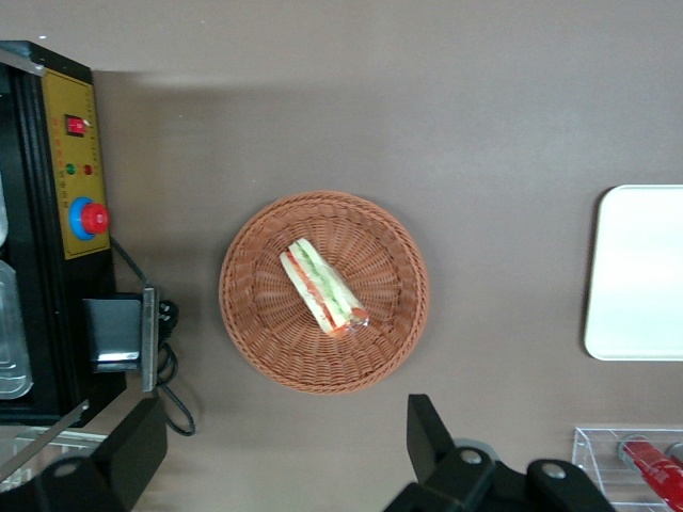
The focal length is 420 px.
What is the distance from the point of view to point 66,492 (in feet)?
0.30

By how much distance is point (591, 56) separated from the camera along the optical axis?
56.1 cm

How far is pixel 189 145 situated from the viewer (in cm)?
60.0

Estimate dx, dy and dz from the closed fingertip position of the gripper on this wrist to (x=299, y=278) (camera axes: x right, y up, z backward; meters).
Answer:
(-0.048, 0.029, -0.392)

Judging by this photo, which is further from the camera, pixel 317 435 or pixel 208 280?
pixel 317 435

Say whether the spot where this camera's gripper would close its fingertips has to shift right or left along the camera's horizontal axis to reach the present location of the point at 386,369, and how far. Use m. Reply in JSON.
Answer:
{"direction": "right", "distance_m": 0.073}

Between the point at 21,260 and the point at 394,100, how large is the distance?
0.52 meters

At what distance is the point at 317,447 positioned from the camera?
0.69 metres

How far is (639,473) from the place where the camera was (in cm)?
62.7

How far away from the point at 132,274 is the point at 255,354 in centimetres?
23.2

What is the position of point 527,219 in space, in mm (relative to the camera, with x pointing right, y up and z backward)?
(268, 62, -604)

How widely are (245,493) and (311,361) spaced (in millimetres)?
283

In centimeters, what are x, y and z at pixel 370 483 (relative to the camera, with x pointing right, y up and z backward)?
(4.5, -37.5, -69.4)

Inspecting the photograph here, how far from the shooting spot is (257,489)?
0.70 meters

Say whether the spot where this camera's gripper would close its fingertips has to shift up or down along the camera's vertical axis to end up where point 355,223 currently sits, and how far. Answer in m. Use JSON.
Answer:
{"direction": "up", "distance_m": 0.107}

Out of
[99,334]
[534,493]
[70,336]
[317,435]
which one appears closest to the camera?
[534,493]

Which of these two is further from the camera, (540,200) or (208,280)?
(208,280)

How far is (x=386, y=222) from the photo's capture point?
0.55 m

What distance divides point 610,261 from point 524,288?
12.9 cm

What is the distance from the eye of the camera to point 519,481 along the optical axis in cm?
10.2

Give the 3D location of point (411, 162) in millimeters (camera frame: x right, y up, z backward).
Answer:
(96, 142, -594)

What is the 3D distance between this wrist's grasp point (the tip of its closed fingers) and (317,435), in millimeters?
570

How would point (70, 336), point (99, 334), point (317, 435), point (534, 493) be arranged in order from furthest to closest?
point (317, 435) > point (99, 334) > point (70, 336) > point (534, 493)

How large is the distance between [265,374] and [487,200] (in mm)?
437

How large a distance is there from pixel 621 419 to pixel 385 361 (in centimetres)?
40.2

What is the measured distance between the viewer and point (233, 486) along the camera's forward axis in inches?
27.75

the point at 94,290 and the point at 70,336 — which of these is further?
the point at 94,290
